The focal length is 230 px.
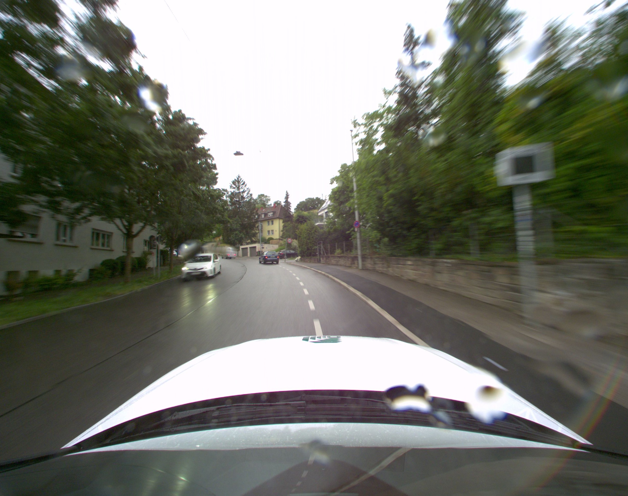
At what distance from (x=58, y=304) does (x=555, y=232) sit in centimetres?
1345

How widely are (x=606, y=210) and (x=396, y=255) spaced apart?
6.21 metres

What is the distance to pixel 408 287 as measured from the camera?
25.3 feet

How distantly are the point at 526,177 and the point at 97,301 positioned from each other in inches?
520

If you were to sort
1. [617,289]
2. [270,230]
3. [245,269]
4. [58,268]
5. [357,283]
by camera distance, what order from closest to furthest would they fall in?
1. [617,289]
2. [357,283]
3. [58,268]
4. [245,269]
5. [270,230]

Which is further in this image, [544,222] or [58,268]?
[58,268]

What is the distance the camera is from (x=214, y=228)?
2787cm

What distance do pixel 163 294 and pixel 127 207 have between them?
436 centimetres

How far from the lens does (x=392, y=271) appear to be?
10.4m

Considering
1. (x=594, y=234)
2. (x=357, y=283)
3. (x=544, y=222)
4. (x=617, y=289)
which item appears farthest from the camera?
(x=357, y=283)

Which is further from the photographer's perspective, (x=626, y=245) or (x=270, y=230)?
(x=270, y=230)

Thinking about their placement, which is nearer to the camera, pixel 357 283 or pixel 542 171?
pixel 542 171

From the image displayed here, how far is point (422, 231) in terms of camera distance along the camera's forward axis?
853cm

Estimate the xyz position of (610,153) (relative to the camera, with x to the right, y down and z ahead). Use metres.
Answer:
(4.98, -1.56, 4.01)

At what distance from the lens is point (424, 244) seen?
7705 mm

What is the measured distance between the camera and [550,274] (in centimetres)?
415

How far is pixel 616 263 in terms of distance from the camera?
3881 millimetres

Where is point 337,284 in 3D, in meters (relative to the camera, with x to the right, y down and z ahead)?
(0.78, 1.54, 9.53)

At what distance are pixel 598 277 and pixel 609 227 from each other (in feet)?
3.60

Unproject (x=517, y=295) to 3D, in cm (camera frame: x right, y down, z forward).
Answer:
(394, 95, 465)

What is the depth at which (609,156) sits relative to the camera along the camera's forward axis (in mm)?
4045

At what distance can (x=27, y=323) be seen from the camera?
20.8ft

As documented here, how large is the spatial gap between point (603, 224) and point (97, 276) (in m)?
22.6
